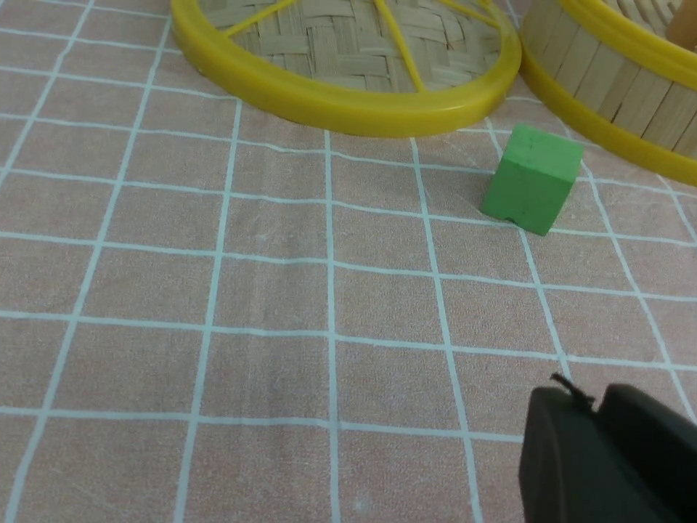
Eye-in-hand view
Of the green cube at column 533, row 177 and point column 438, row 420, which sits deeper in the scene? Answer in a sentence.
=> It would be the green cube at column 533, row 177.
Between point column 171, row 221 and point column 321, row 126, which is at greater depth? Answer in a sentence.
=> Point column 321, row 126 is farther.
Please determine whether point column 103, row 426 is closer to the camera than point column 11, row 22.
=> yes
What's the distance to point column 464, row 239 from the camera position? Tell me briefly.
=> 337 mm or so.
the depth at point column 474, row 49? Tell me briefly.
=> 455 mm, roughly.
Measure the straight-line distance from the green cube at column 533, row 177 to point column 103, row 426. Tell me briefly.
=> Just about 228 mm.
